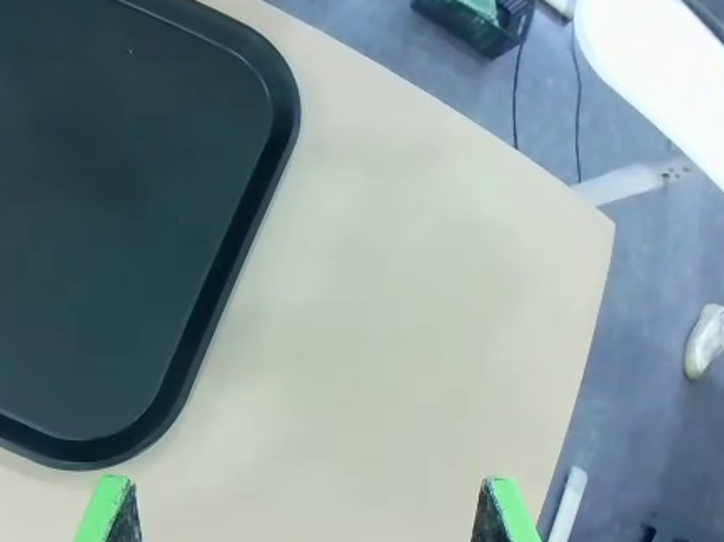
Pixel (561, 456) nearer to the lens than pixel (45, 389)? Reply YES or NO.
Answer:
NO.
How much greater is the camera distance to pixel (466, 175) than to pixel (221, 250)?
Answer:
I'd say 78 mm.
Compare pixel (236, 119) with pixel (54, 421): which one is closer to the camera?
Answer:
It looks like pixel (54, 421) is nearer.
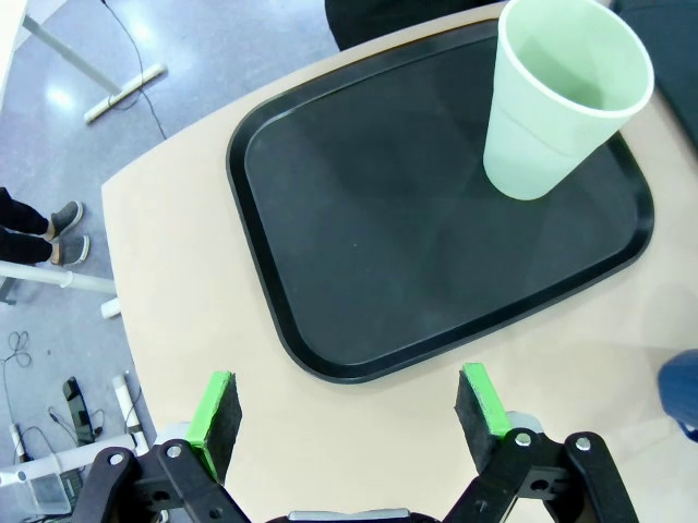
How much greater is the camera distance to pixel (83, 341) than to pixel (540, 356)?
Answer:
I'd say 1098 mm.
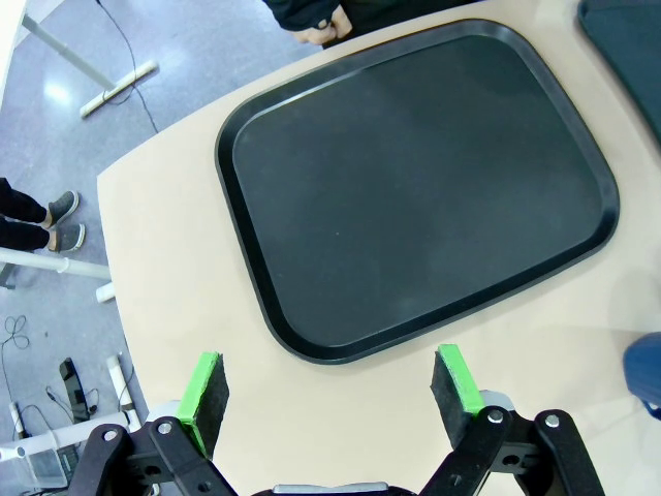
How much greater is the camera distance to pixel (218, 54) than to pixel (335, 272)?
Answer:
I'd say 1141 mm.
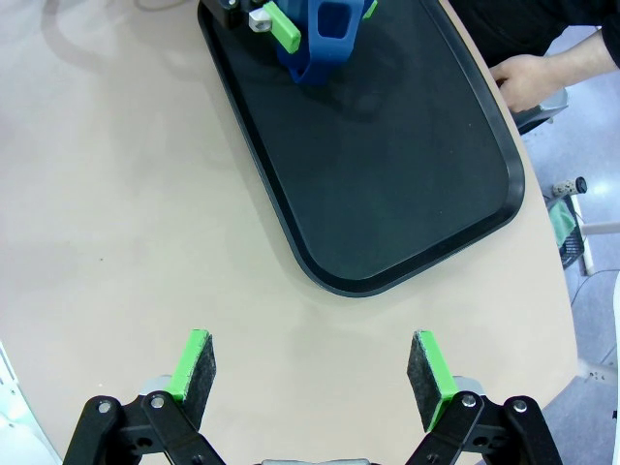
How much greater is the camera distance to pixel (380, 185) than to pixel (525, 417)?
Answer:
I'd say 231 mm.
